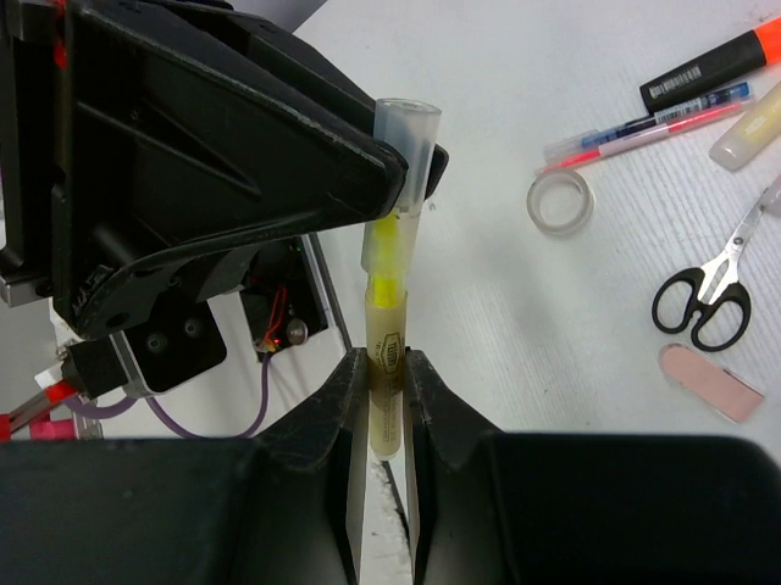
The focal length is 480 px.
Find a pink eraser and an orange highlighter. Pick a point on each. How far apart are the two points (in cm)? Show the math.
Pink eraser: at (712, 380), depth ≈ 30.8 cm
Orange highlighter: at (721, 67), depth ≈ 32.9 cm
Difference across the image ≈ 21.4 cm
Depth difference = 32.9 - 30.8 = 2.1 cm
Total distance = sqrt(difference across the image^2 + depth difference^2) = sqrt(21.4^2 + 2.1^2) = 21.5 cm
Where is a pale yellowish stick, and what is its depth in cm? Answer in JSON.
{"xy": [751, 135], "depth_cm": 32.2}
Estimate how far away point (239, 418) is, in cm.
58.9
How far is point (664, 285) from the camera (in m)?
0.351
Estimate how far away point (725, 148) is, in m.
0.331
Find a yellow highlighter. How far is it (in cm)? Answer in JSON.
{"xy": [388, 330], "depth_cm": 12.7}
